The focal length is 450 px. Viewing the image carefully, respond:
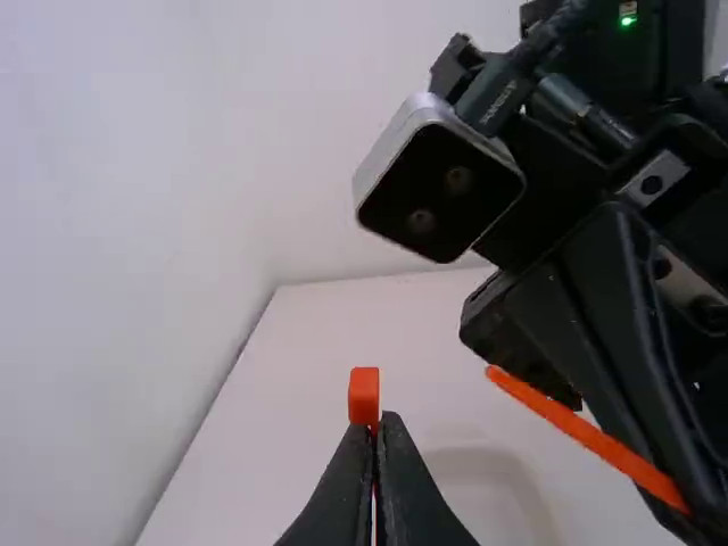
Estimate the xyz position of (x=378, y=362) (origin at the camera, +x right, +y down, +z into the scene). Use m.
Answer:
(0.006, 0.125, 0.656)

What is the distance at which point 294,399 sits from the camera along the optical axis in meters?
0.60

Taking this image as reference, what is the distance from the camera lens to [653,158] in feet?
0.45

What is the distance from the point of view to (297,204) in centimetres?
88.2

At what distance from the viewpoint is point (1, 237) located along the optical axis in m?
0.35

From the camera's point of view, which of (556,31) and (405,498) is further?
(556,31)

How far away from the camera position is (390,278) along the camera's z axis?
0.92 m

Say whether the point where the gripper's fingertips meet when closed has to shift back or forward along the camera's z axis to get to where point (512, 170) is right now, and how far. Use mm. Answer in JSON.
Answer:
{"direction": "forward", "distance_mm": 40}

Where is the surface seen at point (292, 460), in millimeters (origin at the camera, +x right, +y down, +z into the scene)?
(-92, 207, 500)

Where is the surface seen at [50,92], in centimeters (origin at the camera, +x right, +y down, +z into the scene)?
(-30.6, -17.5, 41.6)

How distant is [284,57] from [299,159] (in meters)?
0.18

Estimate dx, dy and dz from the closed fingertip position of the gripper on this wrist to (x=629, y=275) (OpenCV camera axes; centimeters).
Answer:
(6.4, -3.5, 1.6)

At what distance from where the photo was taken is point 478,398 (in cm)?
55.4

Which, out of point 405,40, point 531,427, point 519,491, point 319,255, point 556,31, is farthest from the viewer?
point 319,255

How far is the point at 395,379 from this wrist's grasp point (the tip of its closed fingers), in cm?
52.9

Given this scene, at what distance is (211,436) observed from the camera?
21.85 inches

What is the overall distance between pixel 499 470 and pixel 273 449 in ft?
0.84

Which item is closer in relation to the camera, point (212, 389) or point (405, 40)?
point (212, 389)

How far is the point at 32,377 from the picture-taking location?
36.3 cm

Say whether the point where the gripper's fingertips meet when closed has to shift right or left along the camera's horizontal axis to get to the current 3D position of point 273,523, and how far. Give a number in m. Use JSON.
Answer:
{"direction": "left", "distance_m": 0.098}

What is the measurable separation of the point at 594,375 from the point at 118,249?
0.51m

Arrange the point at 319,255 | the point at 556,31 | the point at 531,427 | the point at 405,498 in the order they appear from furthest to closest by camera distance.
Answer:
the point at 319,255
the point at 531,427
the point at 556,31
the point at 405,498

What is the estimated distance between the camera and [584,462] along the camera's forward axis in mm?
448

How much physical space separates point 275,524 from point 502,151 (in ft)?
1.39

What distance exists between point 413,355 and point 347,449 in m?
0.59

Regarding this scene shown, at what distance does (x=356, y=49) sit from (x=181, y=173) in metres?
0.37

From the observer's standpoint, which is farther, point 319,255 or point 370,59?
point 319,255
